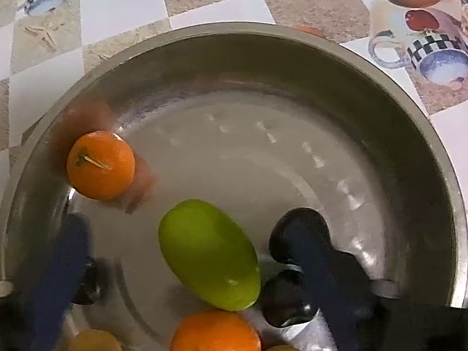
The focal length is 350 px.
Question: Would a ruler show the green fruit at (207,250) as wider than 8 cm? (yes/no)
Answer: no

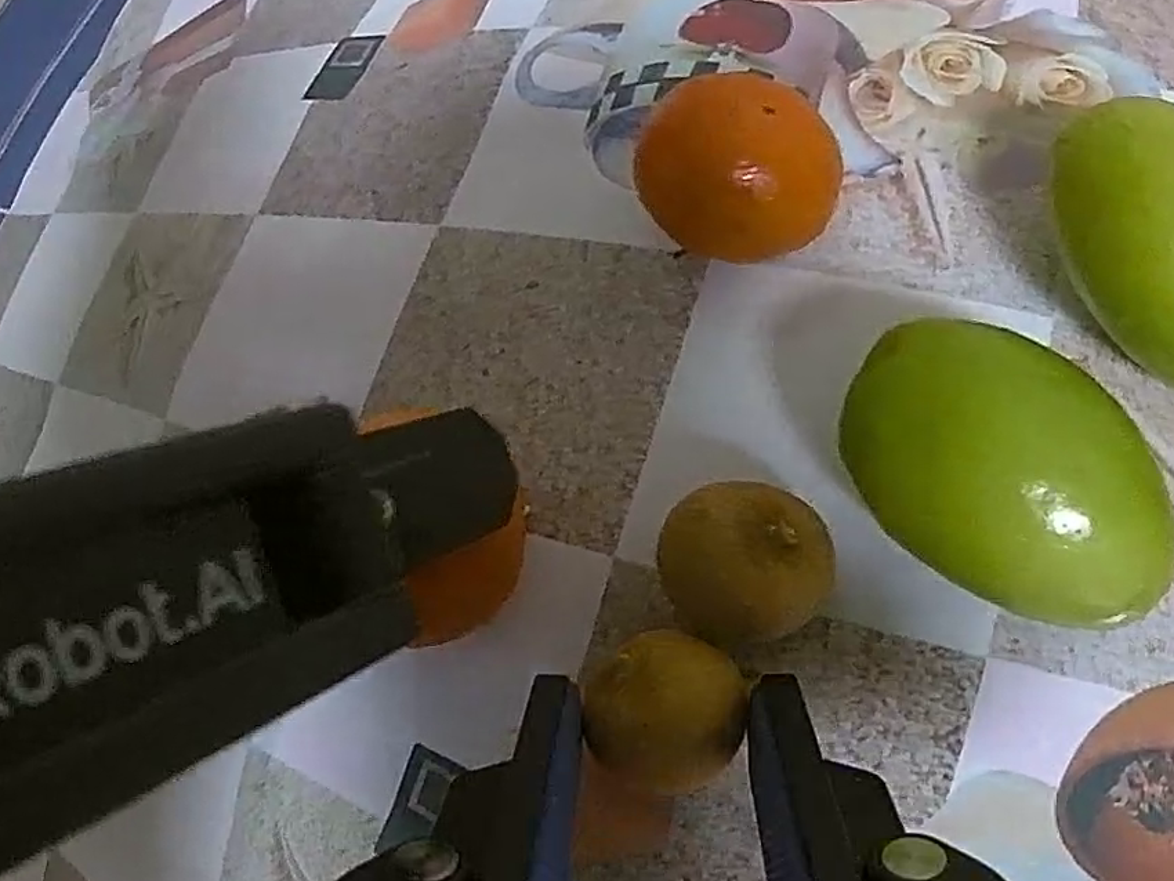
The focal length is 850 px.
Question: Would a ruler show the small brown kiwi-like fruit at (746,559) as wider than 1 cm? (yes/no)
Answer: yes

